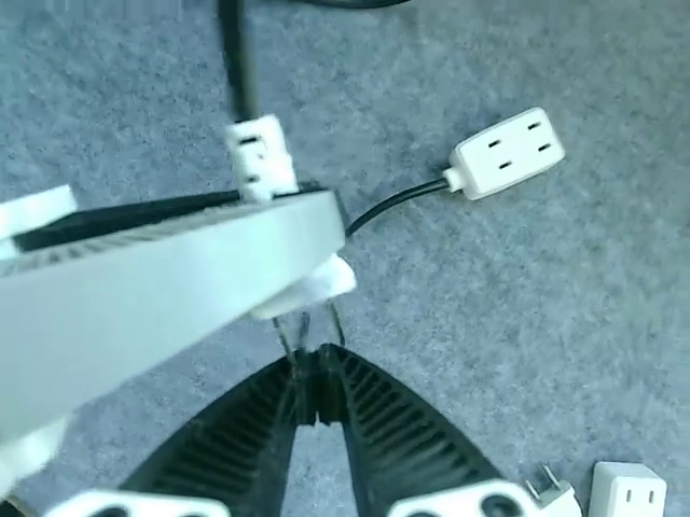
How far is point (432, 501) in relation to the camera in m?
0.075

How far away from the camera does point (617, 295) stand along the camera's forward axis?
0.265 m

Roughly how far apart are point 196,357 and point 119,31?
0.167 m

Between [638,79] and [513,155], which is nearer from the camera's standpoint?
[513,155]

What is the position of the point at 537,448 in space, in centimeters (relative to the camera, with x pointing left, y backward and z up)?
(-9.5, -26.0, -10.1)

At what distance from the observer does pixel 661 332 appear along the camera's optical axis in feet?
0.876

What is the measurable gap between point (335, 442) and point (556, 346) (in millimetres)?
127

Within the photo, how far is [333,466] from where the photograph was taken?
249mm

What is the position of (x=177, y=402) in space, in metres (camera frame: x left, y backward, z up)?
(0.090, -0.242, -0.071)

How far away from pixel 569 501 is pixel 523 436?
37 mm

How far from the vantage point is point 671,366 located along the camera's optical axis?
26.7 cm

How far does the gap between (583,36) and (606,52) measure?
0.051 feet

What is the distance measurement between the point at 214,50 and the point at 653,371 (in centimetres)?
28.9

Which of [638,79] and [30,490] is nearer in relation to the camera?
[30,490]

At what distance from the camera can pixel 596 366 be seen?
263 mm

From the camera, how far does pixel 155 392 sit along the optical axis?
241mm

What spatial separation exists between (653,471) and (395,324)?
6.47 inches

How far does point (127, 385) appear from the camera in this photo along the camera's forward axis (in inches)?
9.48

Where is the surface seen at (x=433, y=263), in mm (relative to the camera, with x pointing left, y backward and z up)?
(-40, -257, -2)

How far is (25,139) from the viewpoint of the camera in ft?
0.781
